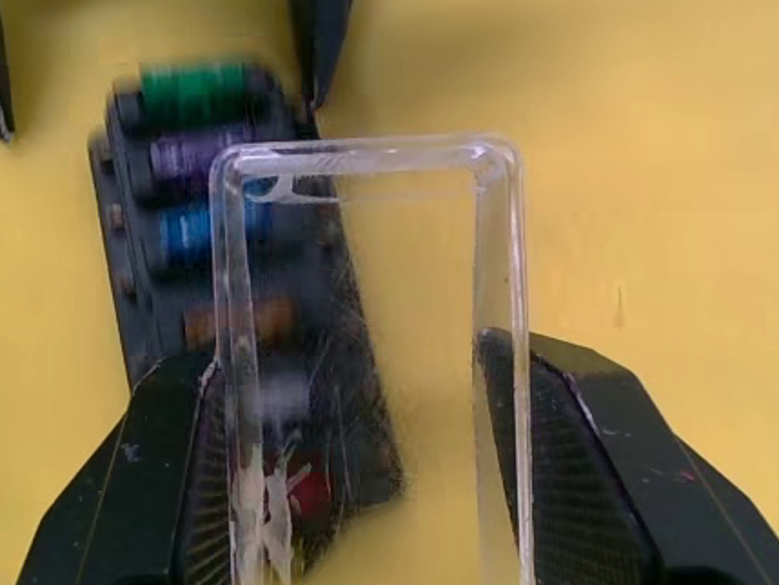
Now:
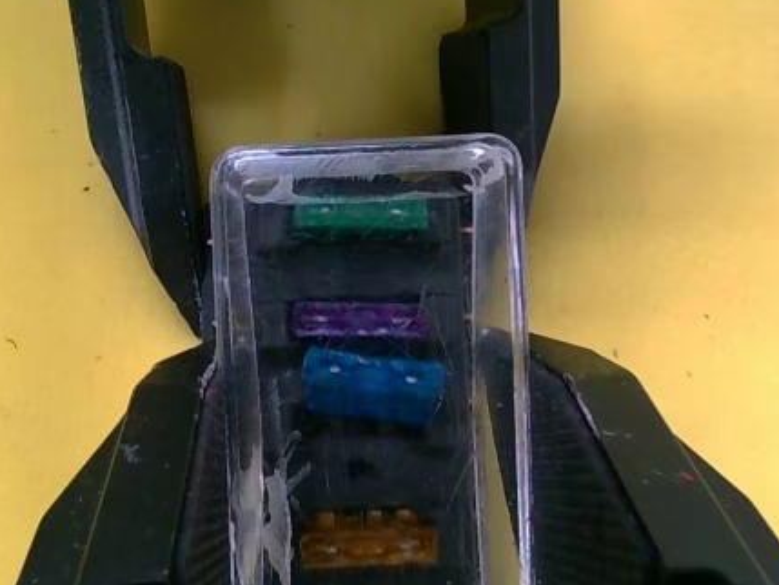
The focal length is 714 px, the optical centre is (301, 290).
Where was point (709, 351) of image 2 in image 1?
[559, 188]
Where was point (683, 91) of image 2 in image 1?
out of view
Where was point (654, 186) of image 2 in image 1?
[477, 71]
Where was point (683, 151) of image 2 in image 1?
[492, 40]
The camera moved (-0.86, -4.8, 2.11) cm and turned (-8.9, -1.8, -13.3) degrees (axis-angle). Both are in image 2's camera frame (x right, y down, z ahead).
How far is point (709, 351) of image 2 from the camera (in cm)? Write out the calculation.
Match in image 1: (559, 188)
Lens distortion: small
Corrected for the turn = (559, 188) rotated by (8.9, 1.8, 13.3) degrees = (623, 139)
Shift in y = 139 - 351 = -212 px
Pixels from centre = 139 - 290 = -151 px
Depth = (focal length * move down - pixels from centre * move ahead) / shift = (714 * (-4.8) - (-151) * 2.11) / (-212) = (-3427.2 - (-318.61)) / (-212) = -3108.59 / (-212) = 14.7 cm
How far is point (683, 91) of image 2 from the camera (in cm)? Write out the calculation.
Match in image 1: out of view, so can't triangulate
Depth by eye ~ 14.7 cm
